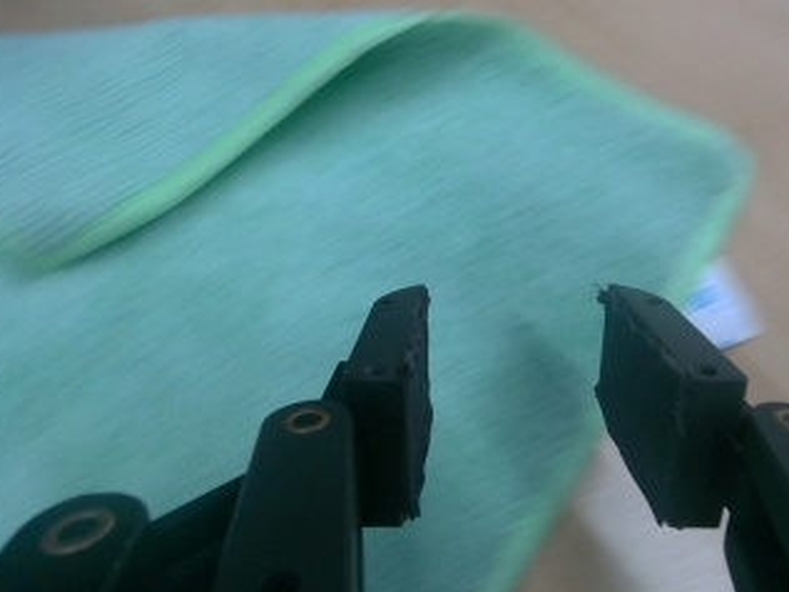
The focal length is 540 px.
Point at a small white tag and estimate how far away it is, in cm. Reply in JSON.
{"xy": [720, 309], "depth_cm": 13.9}
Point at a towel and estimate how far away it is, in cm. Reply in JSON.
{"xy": [222, 172], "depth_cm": 15.7}
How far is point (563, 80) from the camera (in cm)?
17.3
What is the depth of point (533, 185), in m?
0.151
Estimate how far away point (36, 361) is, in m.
0.121
